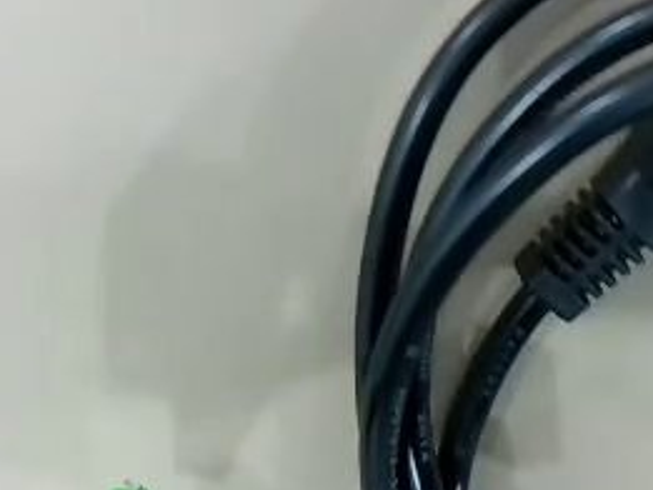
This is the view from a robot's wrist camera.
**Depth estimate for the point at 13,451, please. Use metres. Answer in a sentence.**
From the lens, the point at 13,451 is about 0.163 m away.

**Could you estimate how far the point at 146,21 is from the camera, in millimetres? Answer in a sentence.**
The depth of the point at 146,21 is 149 mm.

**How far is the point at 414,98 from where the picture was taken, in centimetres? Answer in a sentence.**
The point at 414,98 has a depth from the camera of 14.3 cm.

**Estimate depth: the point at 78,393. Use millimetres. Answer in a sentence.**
The range from the camera to the point at 78,393 is 161 mm.

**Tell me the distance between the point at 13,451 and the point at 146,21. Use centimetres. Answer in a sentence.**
The straight-line distance between the point at 13,451 and the point at 146,21 is 8.4 cm.

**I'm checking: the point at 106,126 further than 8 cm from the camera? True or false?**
true

